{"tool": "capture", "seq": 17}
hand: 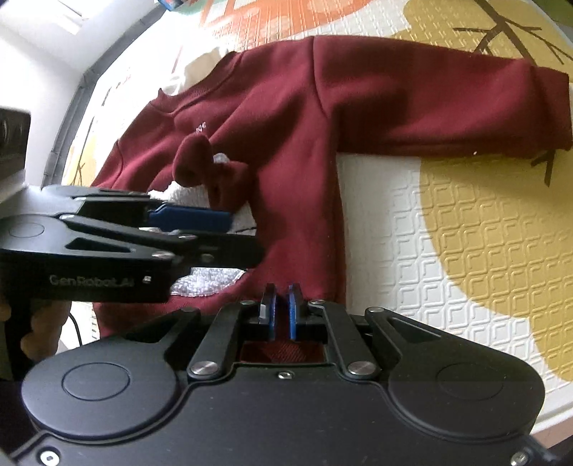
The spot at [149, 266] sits ninety-three millimetres from the camera.
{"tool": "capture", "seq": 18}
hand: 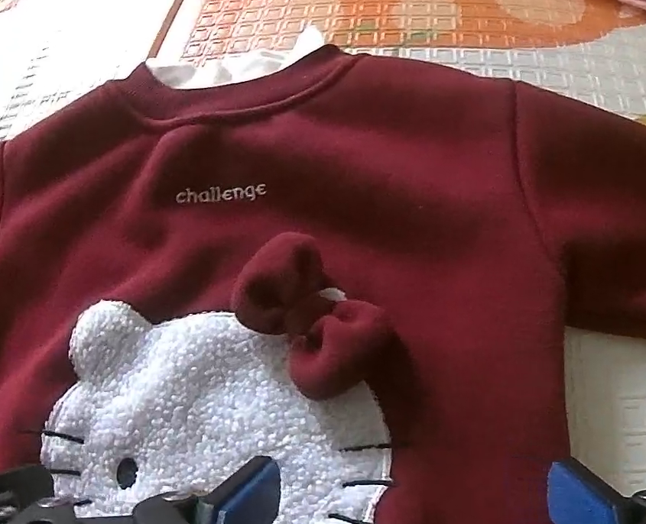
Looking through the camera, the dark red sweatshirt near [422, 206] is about two hundred fifty-three millimetres away.
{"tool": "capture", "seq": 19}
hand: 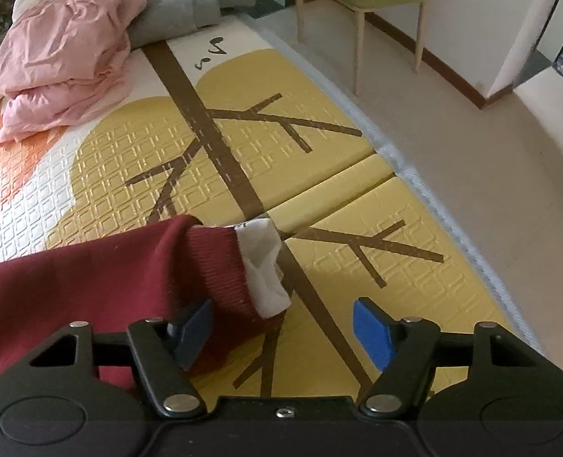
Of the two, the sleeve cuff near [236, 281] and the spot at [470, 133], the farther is the spot at [470, 133].
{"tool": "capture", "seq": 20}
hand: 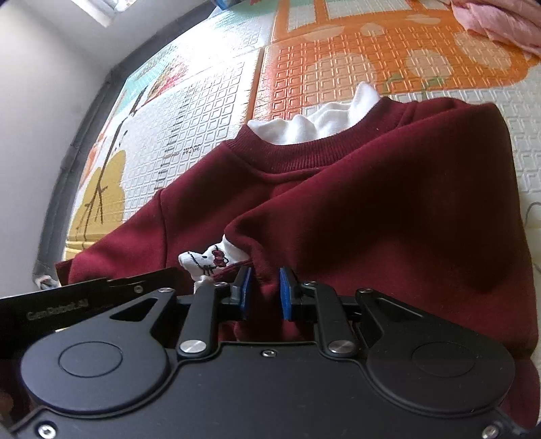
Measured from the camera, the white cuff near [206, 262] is one hundred fifty-four millimetres away.
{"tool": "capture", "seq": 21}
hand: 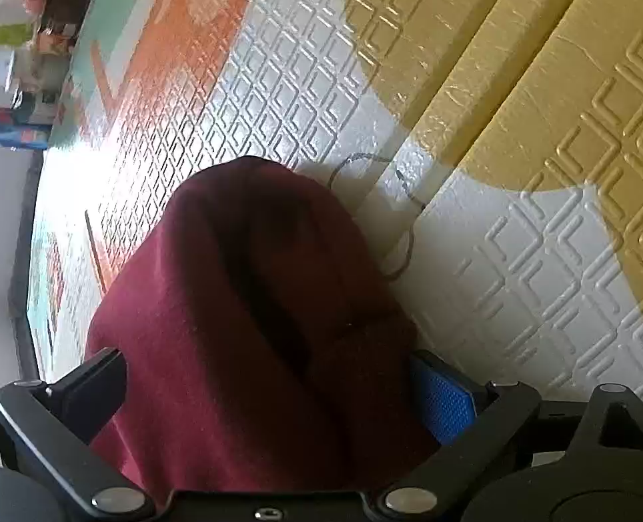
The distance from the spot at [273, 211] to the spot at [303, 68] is seventy-two millimetres.
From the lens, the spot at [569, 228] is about one hundred twenty millimetres away.
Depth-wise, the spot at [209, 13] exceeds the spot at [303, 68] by sixty-six millimetres.
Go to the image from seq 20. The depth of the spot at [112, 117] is five hundred sixty-eight millimetres.
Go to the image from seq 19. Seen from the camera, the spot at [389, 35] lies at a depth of one thousand four hundred ten millimetres.
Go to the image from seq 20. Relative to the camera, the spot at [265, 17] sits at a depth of three hundred forty-eight millimetres.
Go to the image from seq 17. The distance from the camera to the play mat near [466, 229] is one hundred sixty-one millimetres.
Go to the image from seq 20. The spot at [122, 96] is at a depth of five hundred ninety-seven millimetres.
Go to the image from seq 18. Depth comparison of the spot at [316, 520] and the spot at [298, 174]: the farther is the spot at [298, 174].
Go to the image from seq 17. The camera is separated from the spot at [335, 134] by one hundred seventy-nine millimetres.
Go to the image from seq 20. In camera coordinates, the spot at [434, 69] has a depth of one hundred seventy millimetres.
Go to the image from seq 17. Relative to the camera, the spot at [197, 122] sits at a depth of two hundred fifty-four millimetres.
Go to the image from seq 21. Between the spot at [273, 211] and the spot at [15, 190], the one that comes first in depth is the spot at [273, 211].
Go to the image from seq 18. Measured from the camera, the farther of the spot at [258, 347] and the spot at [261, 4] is the spot at [261, 4].
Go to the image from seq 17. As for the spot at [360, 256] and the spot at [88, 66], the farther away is the spot at [88, 66].
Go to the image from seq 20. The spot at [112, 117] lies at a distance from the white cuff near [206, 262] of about six hundred fifty millimetres.
